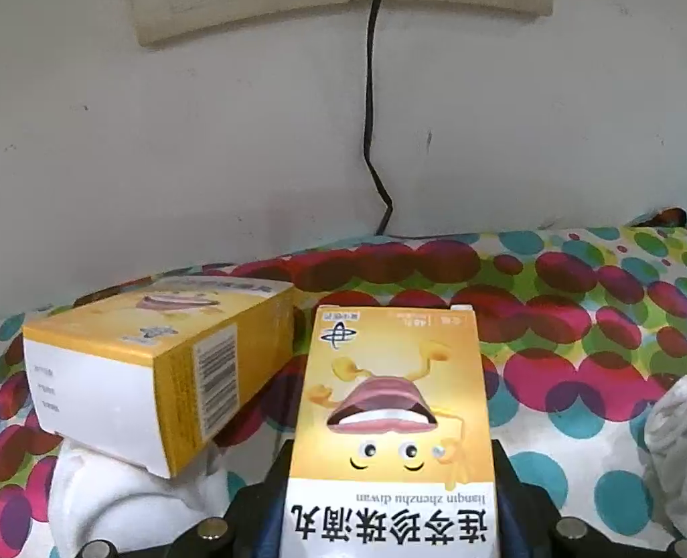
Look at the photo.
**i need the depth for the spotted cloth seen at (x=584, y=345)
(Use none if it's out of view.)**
Approximately 14.9 cm

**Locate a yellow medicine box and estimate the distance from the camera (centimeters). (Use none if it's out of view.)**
(x=390, y=411), 10.1 cm

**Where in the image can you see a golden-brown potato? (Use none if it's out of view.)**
none

